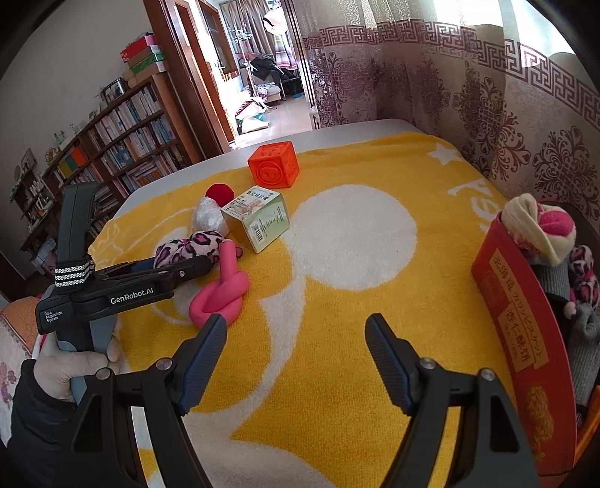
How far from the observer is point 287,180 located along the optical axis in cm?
30.6

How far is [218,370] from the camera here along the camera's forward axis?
0.524 ft

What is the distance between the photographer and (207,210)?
0.823 ft

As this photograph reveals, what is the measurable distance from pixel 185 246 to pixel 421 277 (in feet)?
0.709

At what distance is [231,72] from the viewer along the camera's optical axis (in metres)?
2.794

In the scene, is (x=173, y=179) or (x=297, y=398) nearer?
(x=297, y=398)

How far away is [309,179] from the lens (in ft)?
1.037

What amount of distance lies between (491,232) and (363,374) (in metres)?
0.141

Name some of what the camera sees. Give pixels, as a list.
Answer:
- red container [525,338]

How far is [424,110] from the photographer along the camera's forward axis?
1.087ft

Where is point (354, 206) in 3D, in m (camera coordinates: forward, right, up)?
(0.254, 0.068, 0.058)

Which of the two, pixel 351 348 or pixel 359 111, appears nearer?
pixel 351 348

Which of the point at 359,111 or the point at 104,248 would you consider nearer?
the point at 104,248

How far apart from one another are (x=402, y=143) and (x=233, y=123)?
288.6cm

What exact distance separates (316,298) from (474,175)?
29.0cm

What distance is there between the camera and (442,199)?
22.9 cm

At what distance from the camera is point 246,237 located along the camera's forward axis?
22.0 cm

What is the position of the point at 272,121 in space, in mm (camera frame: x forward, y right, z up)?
(2877, -324, 1926)
